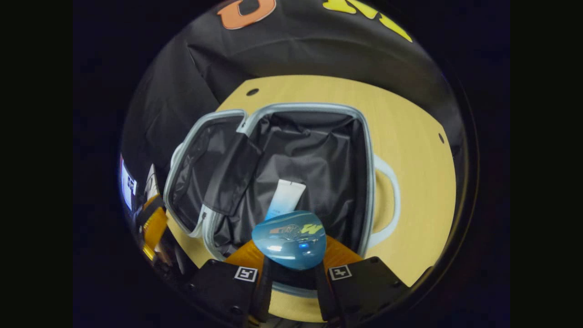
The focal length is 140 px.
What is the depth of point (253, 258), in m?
0.080
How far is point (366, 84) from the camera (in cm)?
39.5
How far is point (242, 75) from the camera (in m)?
0.614
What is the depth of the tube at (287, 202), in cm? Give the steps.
Real size: about 4.4 cm
Endpoints: (272, 197), (296, 206)
Size in pixels = sqrt((296 - 272)^2 + (206 - 197)^2) = 26 px
Distance from the camera = focal length * real size / size in pixels = 140 * 4.4 / 26 = 23.7 cm
